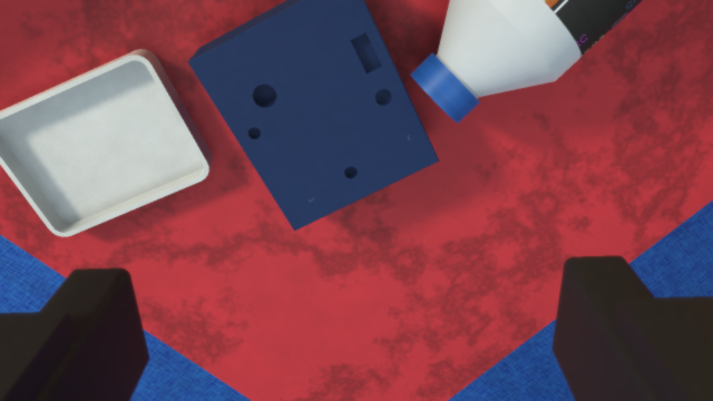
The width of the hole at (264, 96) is 1.0 cm.
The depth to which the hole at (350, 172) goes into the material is 0.5 cm.
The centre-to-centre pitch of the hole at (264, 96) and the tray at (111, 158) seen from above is 8.6 cm.
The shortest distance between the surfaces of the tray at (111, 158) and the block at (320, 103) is 2.0 cm.
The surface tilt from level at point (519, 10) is 21°.
